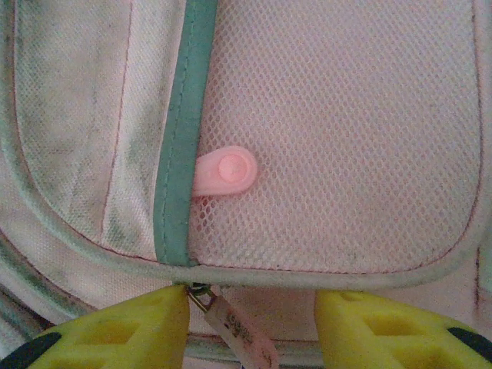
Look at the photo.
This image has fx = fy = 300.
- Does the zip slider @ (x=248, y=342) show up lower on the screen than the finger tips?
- yes
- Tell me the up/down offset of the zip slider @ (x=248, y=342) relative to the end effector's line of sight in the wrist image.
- down: 13mm
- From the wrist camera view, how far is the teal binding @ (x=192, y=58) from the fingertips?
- around 74mm
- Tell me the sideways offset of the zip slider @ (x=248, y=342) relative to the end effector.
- left: 1mm
